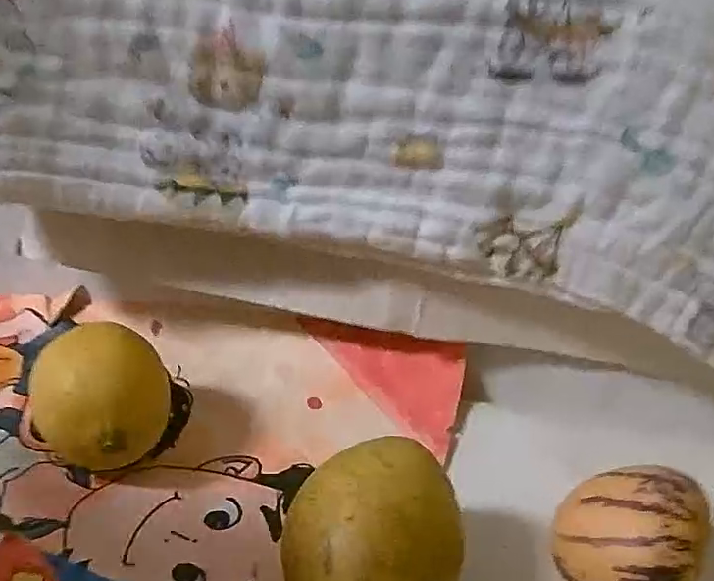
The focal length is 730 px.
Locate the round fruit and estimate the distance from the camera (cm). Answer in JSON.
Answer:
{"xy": [102, 396], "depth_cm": 25.2}

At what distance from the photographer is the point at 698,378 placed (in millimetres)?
289

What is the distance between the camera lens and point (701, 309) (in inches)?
9.84

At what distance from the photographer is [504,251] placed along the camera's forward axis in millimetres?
271

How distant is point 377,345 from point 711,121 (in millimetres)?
173

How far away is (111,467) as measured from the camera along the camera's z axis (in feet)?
0.855

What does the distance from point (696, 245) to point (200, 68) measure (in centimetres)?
19.5

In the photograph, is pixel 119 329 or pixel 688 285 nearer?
pixel 688 285

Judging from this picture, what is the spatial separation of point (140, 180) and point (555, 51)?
0.164 metres

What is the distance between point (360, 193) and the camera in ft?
0.919

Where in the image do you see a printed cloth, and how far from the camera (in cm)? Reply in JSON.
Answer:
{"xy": [421, 31], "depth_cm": 25.0}

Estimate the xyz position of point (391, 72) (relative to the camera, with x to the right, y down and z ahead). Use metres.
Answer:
(0.012, -0.080, 0.259)

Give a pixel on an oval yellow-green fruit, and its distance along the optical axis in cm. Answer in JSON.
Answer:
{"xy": [371, 553], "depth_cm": 18.4}

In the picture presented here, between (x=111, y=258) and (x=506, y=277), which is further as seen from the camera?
(x=111, y=258)

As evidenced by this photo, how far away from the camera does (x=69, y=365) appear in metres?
0.260

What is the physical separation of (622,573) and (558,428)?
4.63 inches

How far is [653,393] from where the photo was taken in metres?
0.298

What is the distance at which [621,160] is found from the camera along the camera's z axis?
0.799 ft

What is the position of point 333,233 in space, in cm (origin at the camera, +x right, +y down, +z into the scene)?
(-0.9, -2.2, 28.4)
